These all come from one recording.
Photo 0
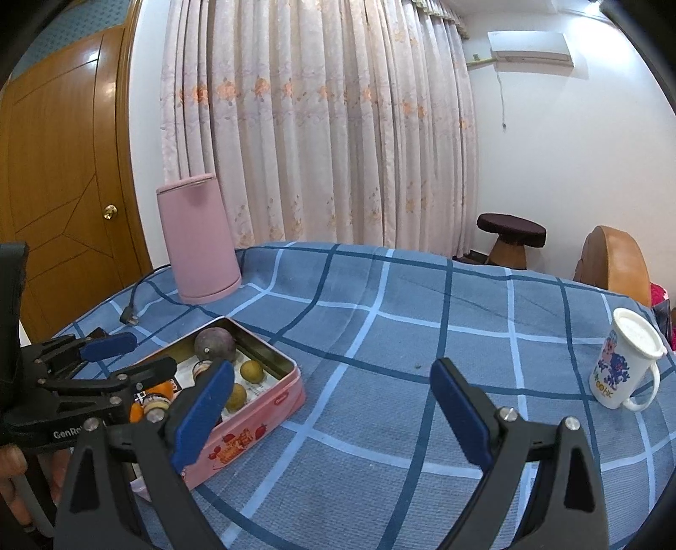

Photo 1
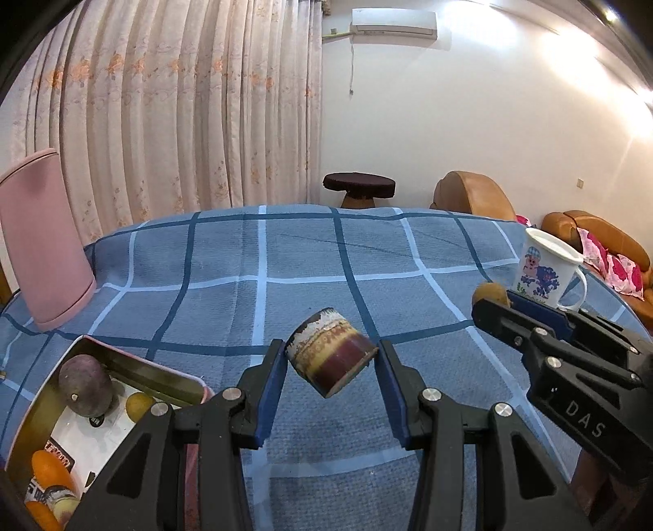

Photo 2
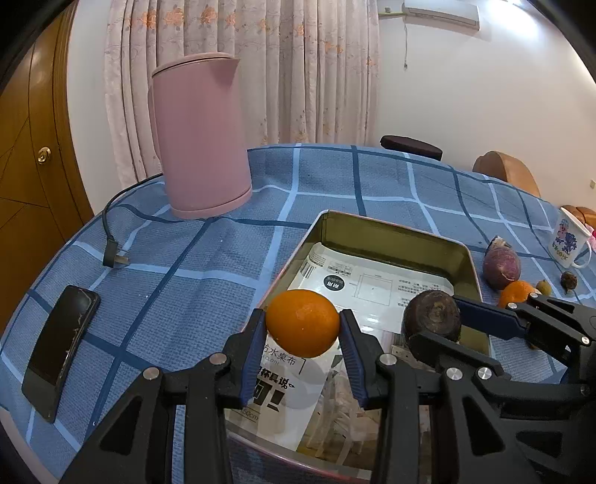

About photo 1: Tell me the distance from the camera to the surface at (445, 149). roughly 2002 mm
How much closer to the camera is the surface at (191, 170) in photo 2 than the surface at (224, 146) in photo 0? 637 mm
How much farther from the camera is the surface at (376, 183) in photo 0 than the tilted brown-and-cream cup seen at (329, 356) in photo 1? 1251 mm
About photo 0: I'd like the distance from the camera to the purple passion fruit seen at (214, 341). roughly 270 mm
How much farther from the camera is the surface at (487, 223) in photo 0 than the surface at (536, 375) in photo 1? 1607 mm
